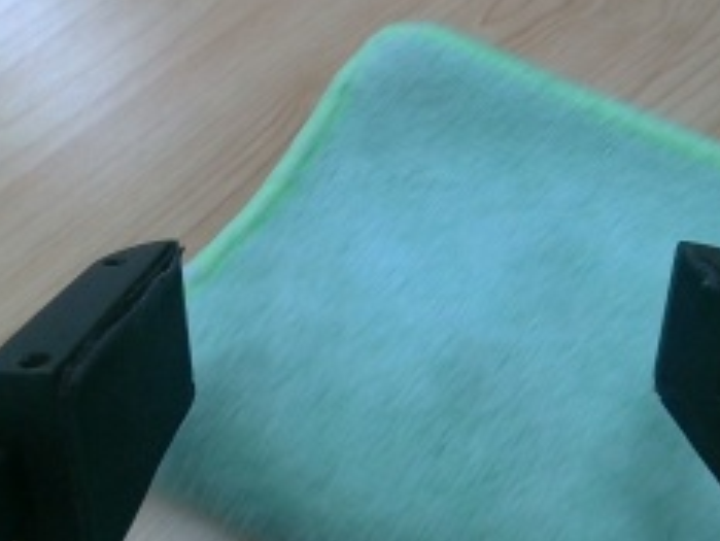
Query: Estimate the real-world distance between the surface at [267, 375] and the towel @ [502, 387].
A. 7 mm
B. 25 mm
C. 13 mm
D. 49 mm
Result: D.
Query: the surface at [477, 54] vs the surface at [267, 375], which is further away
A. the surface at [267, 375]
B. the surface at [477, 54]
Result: B.
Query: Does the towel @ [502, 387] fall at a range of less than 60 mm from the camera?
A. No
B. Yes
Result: A.
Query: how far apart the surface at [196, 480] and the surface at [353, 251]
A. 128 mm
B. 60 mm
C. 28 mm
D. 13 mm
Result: B.
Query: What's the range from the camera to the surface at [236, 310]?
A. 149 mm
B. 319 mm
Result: A.
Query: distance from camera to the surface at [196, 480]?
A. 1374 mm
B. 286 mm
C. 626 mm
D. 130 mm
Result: D.
